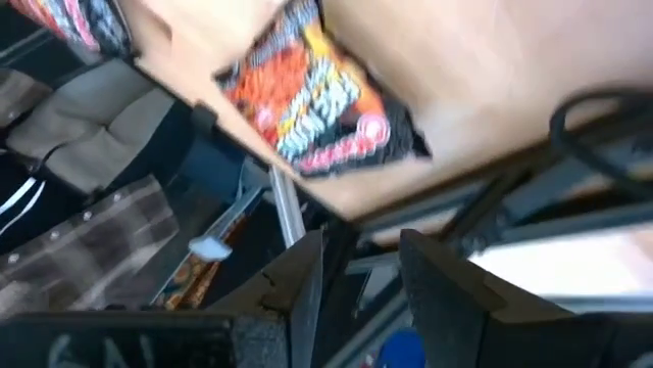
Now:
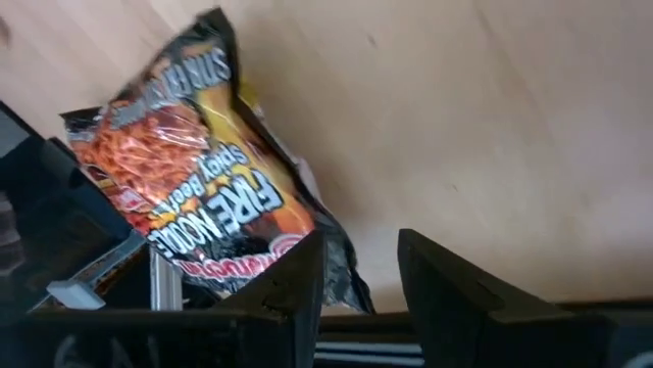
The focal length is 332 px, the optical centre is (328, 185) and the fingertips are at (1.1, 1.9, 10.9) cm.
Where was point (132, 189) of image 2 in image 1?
[265, 109]
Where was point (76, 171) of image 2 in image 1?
[214, 125]
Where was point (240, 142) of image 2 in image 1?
[332, 54]
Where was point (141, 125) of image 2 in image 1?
[270, 59]
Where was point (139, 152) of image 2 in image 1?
[269, 80]
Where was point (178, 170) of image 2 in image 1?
[293, 85]
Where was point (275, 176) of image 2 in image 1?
[353, 71]
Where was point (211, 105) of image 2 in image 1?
[312, 34]
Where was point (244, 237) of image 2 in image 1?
[339, 125]
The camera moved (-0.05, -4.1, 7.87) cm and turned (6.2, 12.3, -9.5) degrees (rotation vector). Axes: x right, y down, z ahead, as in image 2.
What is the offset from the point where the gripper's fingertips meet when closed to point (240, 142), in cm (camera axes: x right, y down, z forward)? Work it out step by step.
Match in image 1: (332, 54)
Lens distortion: small
Corrected for the turn = (332, 54) rotated by (-6.2, -12.3, 9.5) degrees = (280, 89)
Parallax in y = 89 − 142 = -53 px
Pixels from centre = 89 − 185 = -96 px
Depth = (focal length × move down − pixels from centre × move ahead) ÷ parallax = (332 × (-4.1) − (-96) × 7.87) ÷ (-53) = (-1361.2 − (-755.52)) ÷ (-53) = -605.68 ÷ (-53) = 11.4 cm
Right of the camera = (x − centre x) × depth ÷ focal length = (240 − 328) × 11.4 ÷ 332 = -3.0 cm
Down from the camera = (y − centre y) × depth ÷ focal length = (142 − 185) × 11.4 ÷ 332 = -1.5 cm
Offset = (right, down, depth) − fingertips = (-3.0, -1.5, 11.4) − (1.1, 1.9, 10.9) = (-4.1, -3.4, 0.5) cm
Between the fingers? no
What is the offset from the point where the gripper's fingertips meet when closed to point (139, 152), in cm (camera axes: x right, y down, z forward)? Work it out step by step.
Match in image 1: (269, 80)
Lens distortion: small
Corrected for the turn = (269, 80) rotated by (-6.2, -12.3, 9.5) degrees = (211, 99)
Parallax in x = 211 − 139 = 72 px
Pixels from centre = 211 − 328 = -117 px
Depth = (focal length × move right − pixels from centre × move ahead) ÷ parallax = (332 × (-0.05) − (-117) × 7.87) ÷ 72 = (-16.6 − (-920.79)) ÷ 72 = 904.19 ÷ 72 = 12.6 cm
Right of the camera = (x − centre x) × depth ÷ focal length = (139 − 328) × 12.6 ÷ 332 = -7.2 cm
Down from the camera = (y − centre y) × depth ÷ focal length = (152 − 185) × 12.6 ÷ 332 = -1.3 cm
Offset = (right, down, depth) − fingertips = (-7.2, -1.3, 12.6) − (1.1, 1.9, 10.9) = (-8.3, -3.2, 1.7) cm
Between the fingers? no
